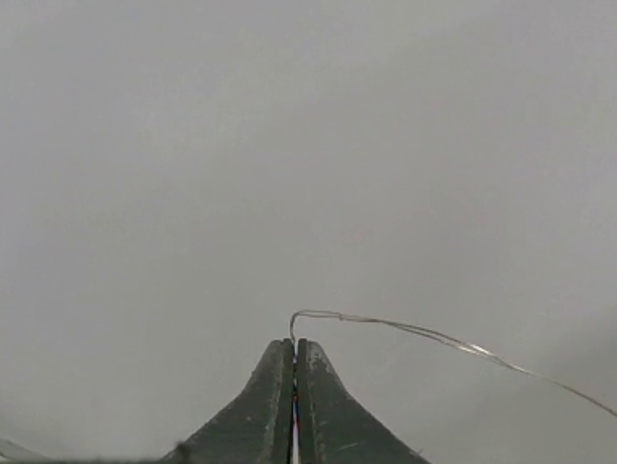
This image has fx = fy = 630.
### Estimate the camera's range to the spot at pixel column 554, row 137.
Approximately 16.4 inches

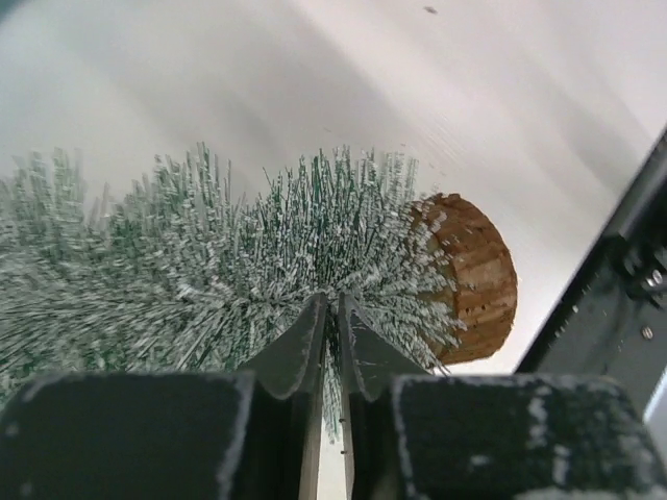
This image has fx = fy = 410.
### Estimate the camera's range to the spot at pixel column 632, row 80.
Approximately 17.5 inches

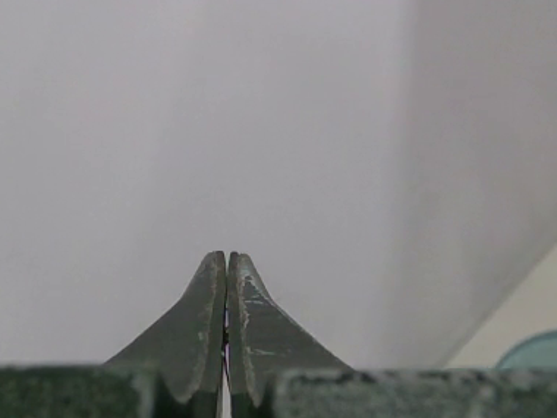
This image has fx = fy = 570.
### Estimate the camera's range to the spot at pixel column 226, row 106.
Approximately 22.4 inches

